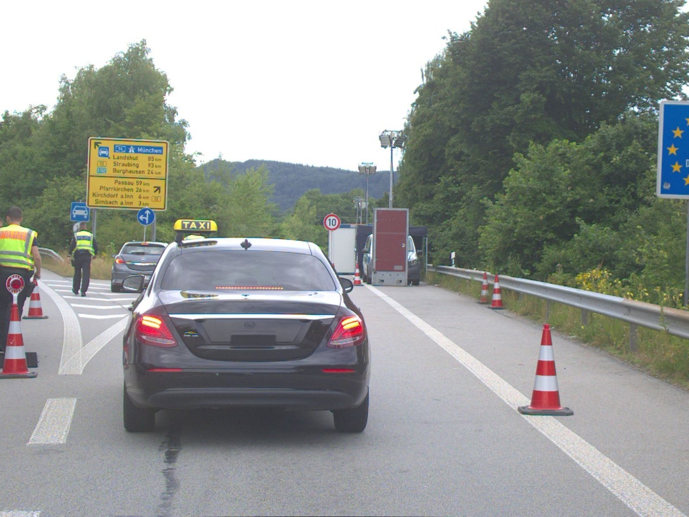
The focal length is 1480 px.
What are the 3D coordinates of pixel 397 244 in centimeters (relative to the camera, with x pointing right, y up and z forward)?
(182, 50, 5121)

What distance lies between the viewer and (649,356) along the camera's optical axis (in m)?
19.0

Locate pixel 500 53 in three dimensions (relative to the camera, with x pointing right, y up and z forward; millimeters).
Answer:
(5431, 7108, 51523)

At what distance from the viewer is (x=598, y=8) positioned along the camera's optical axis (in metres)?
50.5

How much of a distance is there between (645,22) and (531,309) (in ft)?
78.2

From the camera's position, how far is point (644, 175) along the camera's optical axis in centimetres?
3366

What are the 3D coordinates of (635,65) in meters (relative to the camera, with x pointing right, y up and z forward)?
(9.92, 6.52, 50.38)

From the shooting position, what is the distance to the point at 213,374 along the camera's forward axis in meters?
10.0

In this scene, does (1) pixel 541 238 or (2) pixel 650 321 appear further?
(1) pixel 541 238

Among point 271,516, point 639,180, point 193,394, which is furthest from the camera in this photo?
point 639,180

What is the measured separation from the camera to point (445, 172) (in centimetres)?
7041

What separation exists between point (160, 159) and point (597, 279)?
119 ft

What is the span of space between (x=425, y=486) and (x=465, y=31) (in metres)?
45.4

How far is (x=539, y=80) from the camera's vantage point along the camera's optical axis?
5038 cm

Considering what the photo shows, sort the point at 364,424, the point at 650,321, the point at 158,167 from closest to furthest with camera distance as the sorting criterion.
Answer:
the point at 364,424 < the point at 650,321 < the point at 158,167

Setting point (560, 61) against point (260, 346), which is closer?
point (260, 346)

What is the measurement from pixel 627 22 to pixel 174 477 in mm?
42997

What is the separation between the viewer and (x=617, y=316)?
21.4 m

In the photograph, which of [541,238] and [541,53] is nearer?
[541,238]

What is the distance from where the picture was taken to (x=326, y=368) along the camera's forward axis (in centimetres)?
1011

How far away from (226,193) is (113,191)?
12.4m

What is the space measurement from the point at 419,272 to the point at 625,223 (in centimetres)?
1845

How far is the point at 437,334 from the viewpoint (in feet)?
76.2
